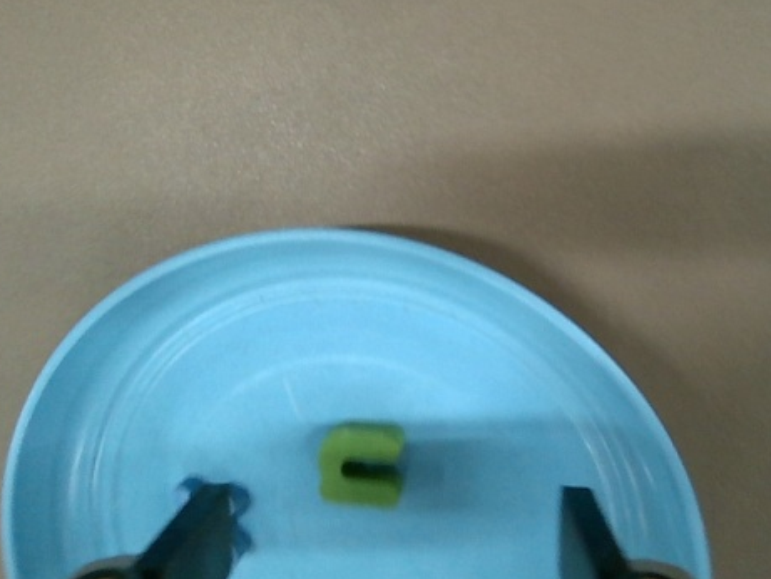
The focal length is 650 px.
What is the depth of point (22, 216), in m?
0.20
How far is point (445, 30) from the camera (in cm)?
17.3
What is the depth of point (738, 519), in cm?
18.7
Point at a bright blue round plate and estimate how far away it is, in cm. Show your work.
Pixel: (216, 368)
Opposite edges: (10, 454), (676, 454)
Span in the image = 676 − 10 = 666 px
True span ≈ 18.2 cm
Distance = focal length × true span ÷ span in the image = 650 × 18.2 ÷ 666 = 17.8 cm
